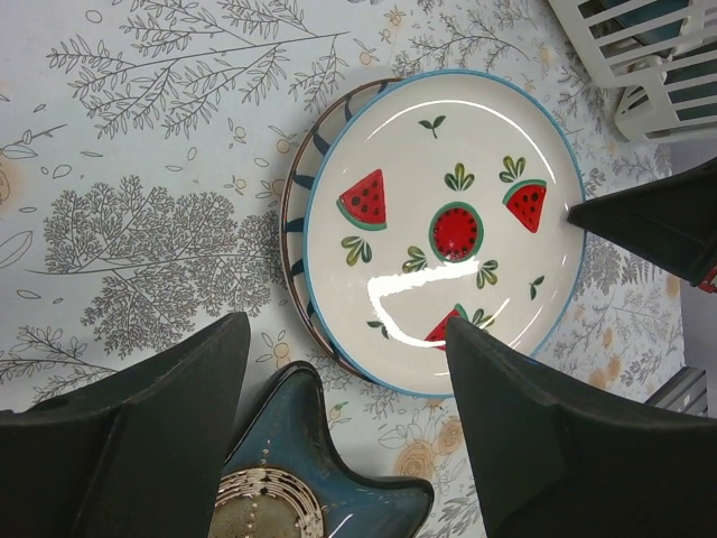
- Is pixel (40, 48) at a shallower depth than pixel (510, 267)? Write 1 for yes and 0 for no.
- 1
- Could you check which is nearer to the camera, pixel (53, 35) or pixel (517, 501)?
- Pixel (517, 501)
- What is the depth value of pixel (247, 165)? In millimeters, please.
- ~245 mm
- Along the viewing direction, how far away is pixel (617, 132)? In millimeters, please.
- ~473 mm
- Check whether the distance from the camera to pixel (392, 204) exceeds 470 mm. Write 1 for yes and 0 for no.
- 0
- What distance separates pixel (53, 35) from pixel (617, 132)? In millimeters, please.
- ~510 mm
- What's the length of the vector from pixel (517, 501) to pixel (392, 204)? In millimeters, please.
- ~202 mm
